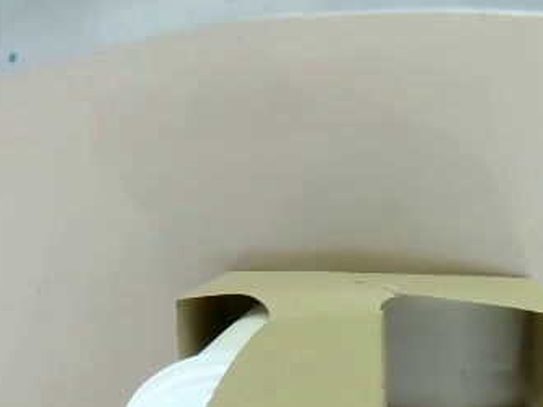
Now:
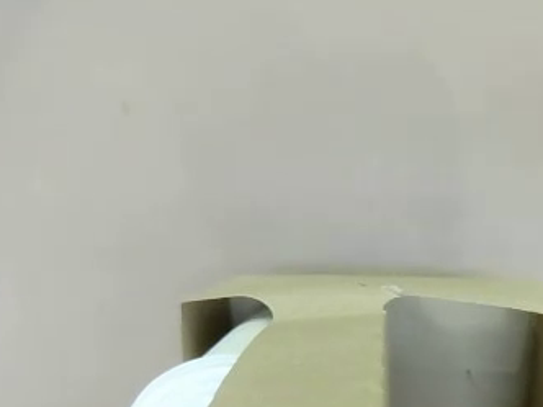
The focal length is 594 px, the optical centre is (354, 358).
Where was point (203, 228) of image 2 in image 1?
out of view
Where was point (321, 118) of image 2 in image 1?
out of view
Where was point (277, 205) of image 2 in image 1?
out of view
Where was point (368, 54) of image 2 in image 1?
out of view
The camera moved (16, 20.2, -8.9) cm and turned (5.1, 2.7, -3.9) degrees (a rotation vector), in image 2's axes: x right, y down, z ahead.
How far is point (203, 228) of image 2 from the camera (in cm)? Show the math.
Same point in image 1: out of view, so can't triangulate
Estimated depth ~ 45.0 cm
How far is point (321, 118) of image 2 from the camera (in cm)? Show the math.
Same point in image 1: out of view, so can't triangulate
Estimated depth ~ 43.5 cm
